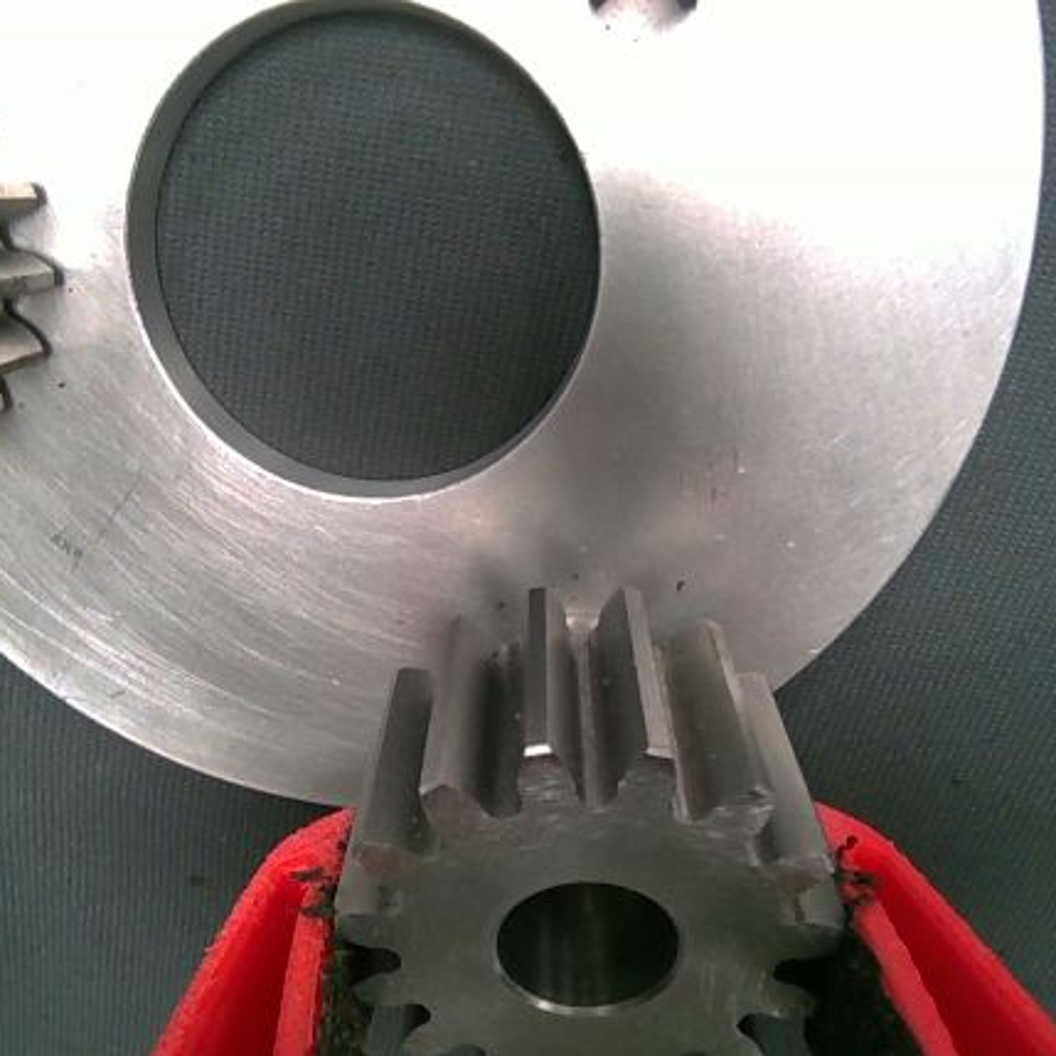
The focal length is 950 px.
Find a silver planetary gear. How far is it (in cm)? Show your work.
Pixel: (587, 867)
Endpoints: (369, 783), (840, 917)
Apparent size = √((840 − 369)² + (917 − 783)²) = 490 px
Real size ≈ 4.0 cm
Depth = focal length × real size ÷ apparent size = 950 × 4.0 ÷ 490 = 7.8 cm
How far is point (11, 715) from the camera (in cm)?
13.2
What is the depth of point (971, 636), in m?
0.118
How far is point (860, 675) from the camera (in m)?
0.120
